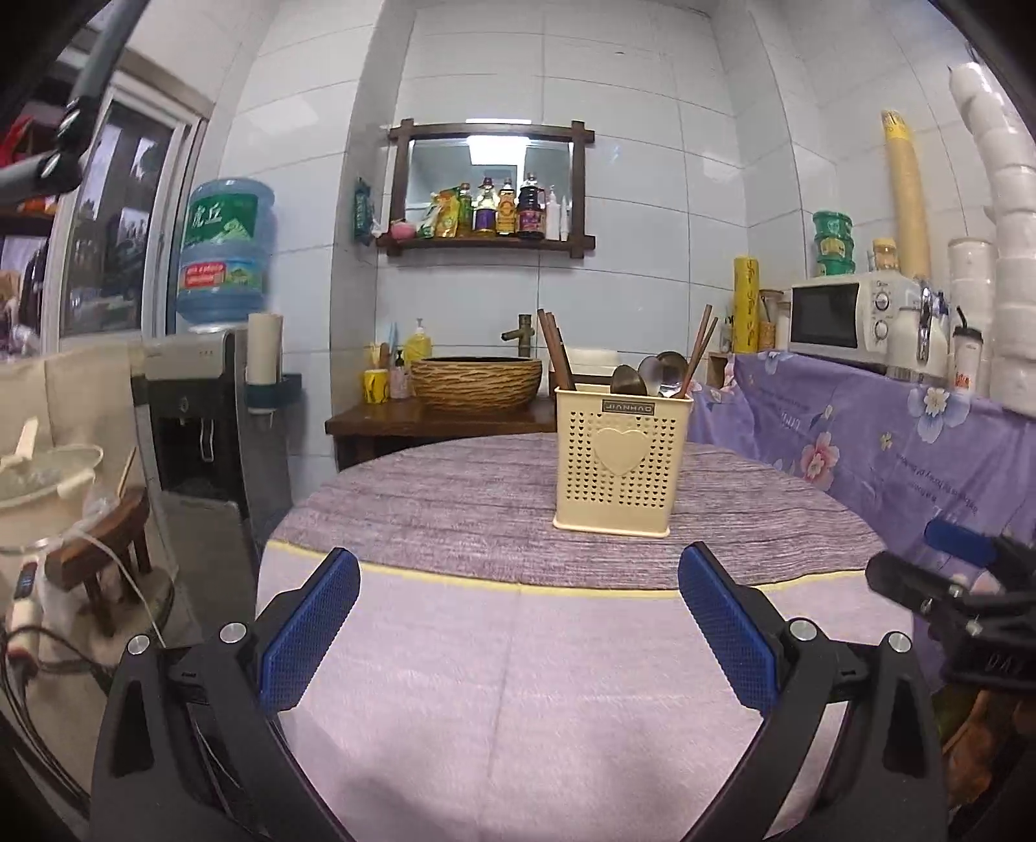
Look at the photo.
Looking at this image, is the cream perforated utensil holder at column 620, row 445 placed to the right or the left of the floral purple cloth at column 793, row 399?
Left.

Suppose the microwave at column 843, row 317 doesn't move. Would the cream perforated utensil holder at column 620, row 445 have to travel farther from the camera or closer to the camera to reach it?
Farther.

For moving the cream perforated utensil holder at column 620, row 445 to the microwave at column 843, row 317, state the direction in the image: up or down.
Up.

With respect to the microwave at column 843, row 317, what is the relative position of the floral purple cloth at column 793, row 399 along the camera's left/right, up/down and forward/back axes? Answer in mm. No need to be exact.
122 millimeters left; 226 millimeters down; 137 millimeters forward.

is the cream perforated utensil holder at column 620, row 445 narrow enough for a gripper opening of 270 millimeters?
Yes.

